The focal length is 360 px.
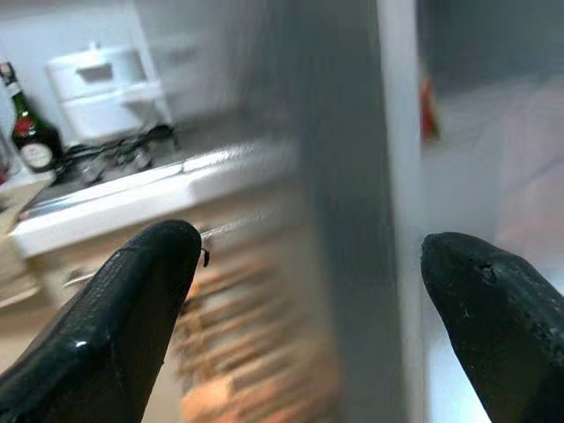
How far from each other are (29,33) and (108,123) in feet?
0.95

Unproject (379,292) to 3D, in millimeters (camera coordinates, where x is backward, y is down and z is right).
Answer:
(-113, 26, 30)

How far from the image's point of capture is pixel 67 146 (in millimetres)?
872

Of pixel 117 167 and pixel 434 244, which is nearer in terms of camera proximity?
pixel 434 244

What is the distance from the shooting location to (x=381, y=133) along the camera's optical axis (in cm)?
8.9

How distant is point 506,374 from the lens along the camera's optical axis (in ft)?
0.22

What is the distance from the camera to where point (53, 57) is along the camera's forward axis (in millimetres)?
870

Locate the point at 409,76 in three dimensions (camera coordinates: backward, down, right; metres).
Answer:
(-0.083, -0.031, 0.029)

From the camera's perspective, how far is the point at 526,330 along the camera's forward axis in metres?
0.06

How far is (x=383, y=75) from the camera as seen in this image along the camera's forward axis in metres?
0.08

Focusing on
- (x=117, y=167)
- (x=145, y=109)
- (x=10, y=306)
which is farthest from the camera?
(x=145, y=109)

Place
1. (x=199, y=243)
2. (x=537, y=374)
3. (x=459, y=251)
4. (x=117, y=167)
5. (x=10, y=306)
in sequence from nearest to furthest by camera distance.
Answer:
1. (x=537, y=374)
2. (x=459, y=251)
3. (x=199, y=243)
4. (x=10, y=306)
5. (x=117, y=167)

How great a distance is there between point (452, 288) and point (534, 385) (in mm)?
26

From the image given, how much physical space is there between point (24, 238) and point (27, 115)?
44.6 centimetres

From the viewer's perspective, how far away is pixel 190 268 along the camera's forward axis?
0.323 feet

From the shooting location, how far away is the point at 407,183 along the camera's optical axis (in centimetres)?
9.2

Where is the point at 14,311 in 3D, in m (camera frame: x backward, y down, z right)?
(-0.488, 0.140, -0.367)

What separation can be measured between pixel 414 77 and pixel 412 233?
41 mm

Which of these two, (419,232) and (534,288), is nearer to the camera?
(534,288)

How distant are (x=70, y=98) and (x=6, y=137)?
0.846 feet

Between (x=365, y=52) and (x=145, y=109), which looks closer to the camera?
(x=365, y=52)

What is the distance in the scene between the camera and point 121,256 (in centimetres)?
7.3
